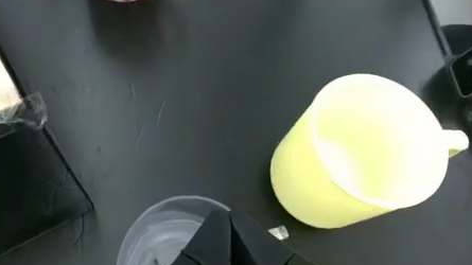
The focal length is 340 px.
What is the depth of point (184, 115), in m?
0.286
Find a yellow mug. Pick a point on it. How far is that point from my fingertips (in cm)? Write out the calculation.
Where the fingertips would meet: at (228, 227), depth ≈ 11.0 cm
Yellow mug: at (364, 164), depth ≈ 25.6 cm
Forward = object depth − fingertip depth = 25.6 − 11.0 = 14.6 cm
Right of the fingertips ≈ 11.6 cm
Down from the fingertips ≈ -2.1 cm
Total distance = √(forward² + right² + down²) = √(14.6² + 11.6² + (-2.1)²) = 18.8 cm
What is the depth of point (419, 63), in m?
0.343
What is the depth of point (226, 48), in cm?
31.7
